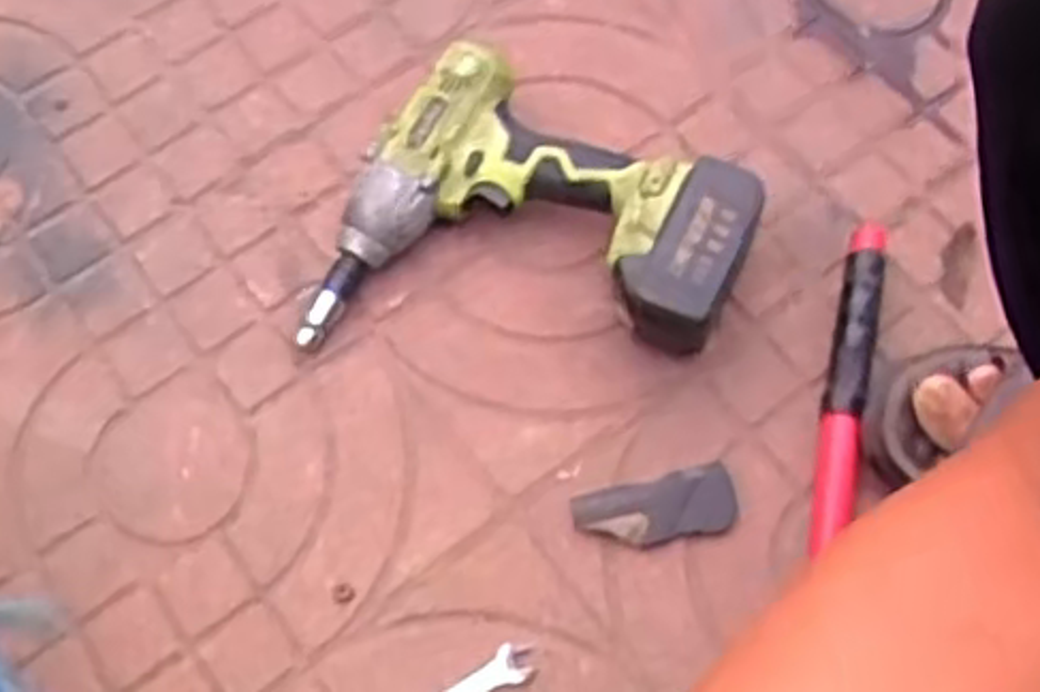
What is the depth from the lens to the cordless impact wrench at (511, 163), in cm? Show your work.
Edge pixels: (345, 205), (763, 202)
Physical span across the view ~ 26.3 cm
Span in pixels = sqrt((763 - 345)**2 + (205 - 202)**2) = 418 px
Focal length ~ 1290 px
Depth = focal length * physical span / span in pixels = 1290 * 26.3 / 418 = 81.2 cm
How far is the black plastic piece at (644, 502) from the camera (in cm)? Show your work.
Edge pixels: (575, 528), (736, 492)
Physical span across the view ~ 9.8 cm
Span in pixels = sqrt((736 - 575)**2 + (528 - 492)**2) = 165 px
Depth = focal length * physical span / span in pixels = 1290 * 9.8 / 165 = 76.6 cm
